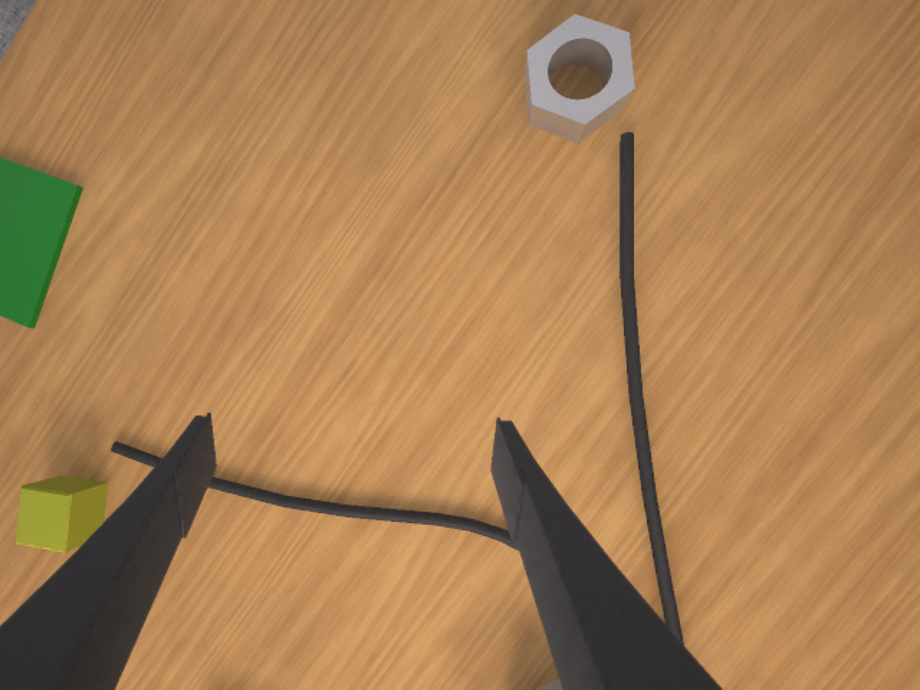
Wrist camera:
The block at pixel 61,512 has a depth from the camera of 257 mm.
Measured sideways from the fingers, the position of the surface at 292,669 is 33 mm left.
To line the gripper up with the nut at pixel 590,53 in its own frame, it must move 99 mm up.
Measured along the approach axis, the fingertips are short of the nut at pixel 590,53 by 133 mm.
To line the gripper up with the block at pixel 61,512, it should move 135 mm left and 87 mm down.
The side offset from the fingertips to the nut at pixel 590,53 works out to 93 mm right.
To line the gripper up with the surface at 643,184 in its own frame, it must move 49 mm up.
